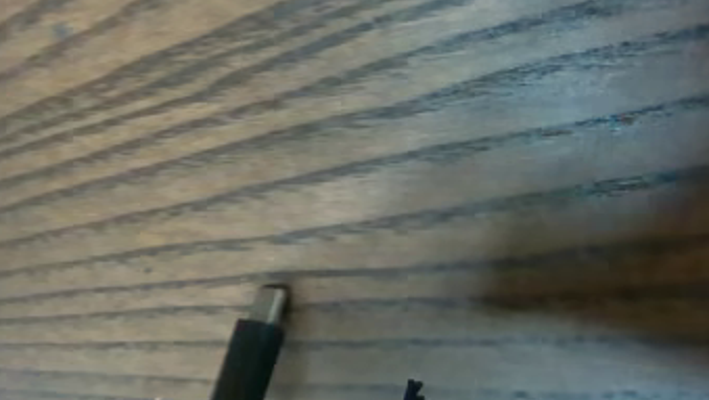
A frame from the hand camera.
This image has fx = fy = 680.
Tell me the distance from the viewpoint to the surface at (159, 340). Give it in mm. 152 millimetres.
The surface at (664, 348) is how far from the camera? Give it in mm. 108 millimetres.
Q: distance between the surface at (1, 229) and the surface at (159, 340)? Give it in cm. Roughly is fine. 6 centimetres.
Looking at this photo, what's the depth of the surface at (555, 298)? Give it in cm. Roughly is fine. 11 centimetres.
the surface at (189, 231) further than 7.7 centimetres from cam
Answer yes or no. Yes.
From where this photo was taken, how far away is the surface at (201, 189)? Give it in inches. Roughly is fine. 5 inches.
